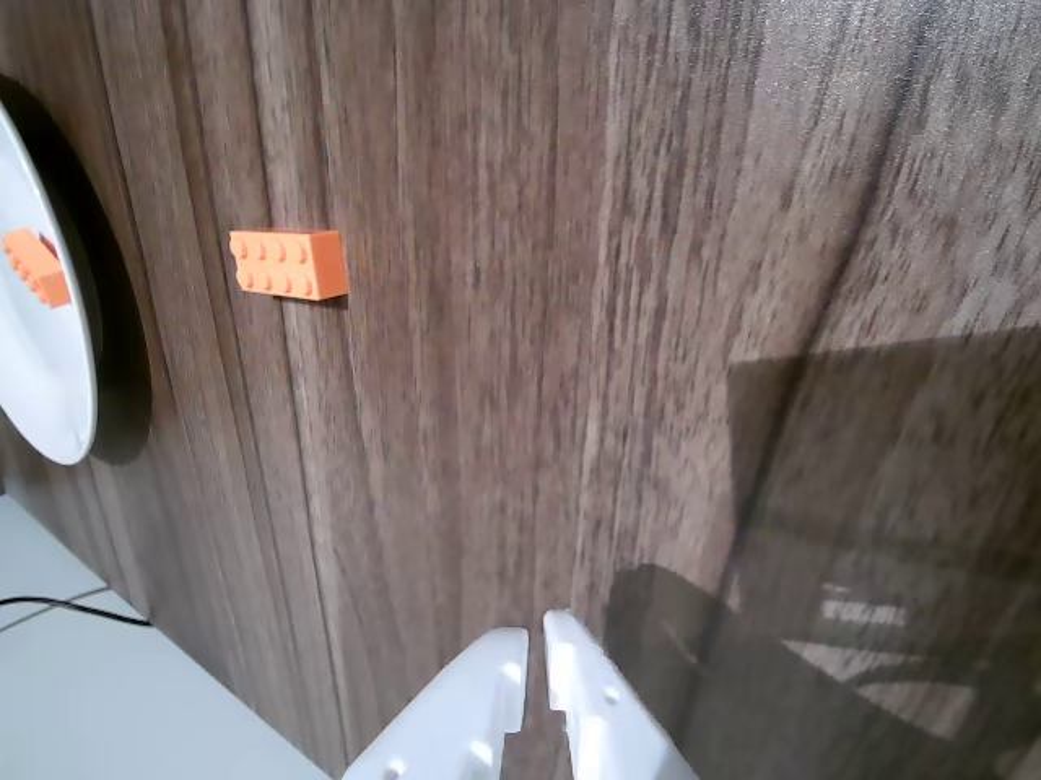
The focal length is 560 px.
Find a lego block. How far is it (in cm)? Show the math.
Position in the image: (290, 262)
Opposite edges: (289, 231), (289, 298)
Apparent size = 298 - 231 = 67 px
True size ≈ 1.8 cm
Depth = focal length * true size / apparent size = 560 * 1.8 / 67 = 15.0 cm
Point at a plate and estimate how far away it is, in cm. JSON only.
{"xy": [43, 350], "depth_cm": 31.5}
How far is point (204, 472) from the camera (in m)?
0.255
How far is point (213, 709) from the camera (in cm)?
33.9
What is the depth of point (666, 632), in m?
0.133
